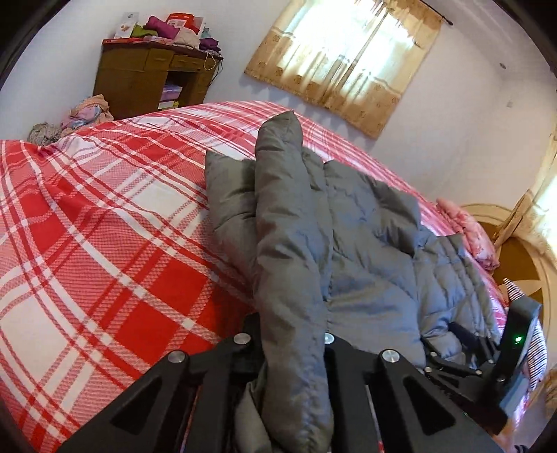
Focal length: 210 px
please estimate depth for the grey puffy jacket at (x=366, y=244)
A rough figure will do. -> About 19cm.
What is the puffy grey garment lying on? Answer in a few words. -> on the bed
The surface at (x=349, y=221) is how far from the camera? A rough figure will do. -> About 20cm.
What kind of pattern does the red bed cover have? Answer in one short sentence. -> It has red and white stripes.
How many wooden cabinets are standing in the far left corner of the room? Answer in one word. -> One
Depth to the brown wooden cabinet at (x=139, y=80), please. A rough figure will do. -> About 97cm.
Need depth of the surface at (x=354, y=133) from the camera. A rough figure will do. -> About 204cm.
